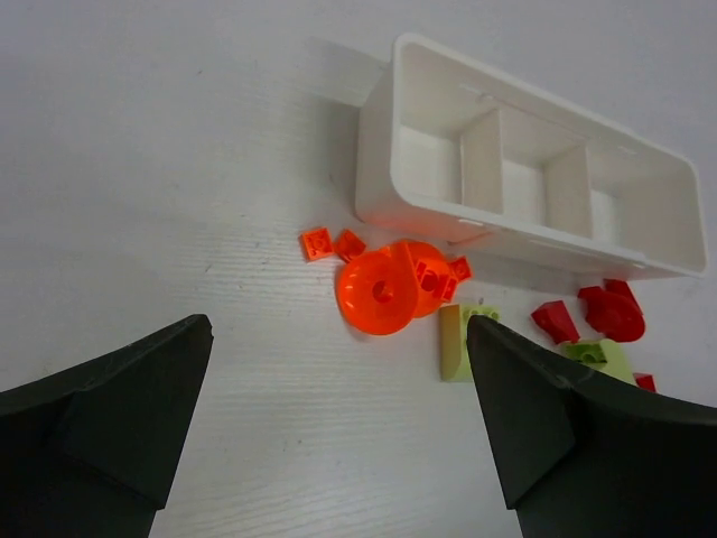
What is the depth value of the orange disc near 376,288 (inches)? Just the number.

9.9

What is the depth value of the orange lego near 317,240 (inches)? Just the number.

9.9

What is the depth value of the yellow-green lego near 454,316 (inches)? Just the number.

10.8

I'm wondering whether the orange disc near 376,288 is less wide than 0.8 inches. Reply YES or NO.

NO.

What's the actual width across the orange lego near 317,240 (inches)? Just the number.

0.7

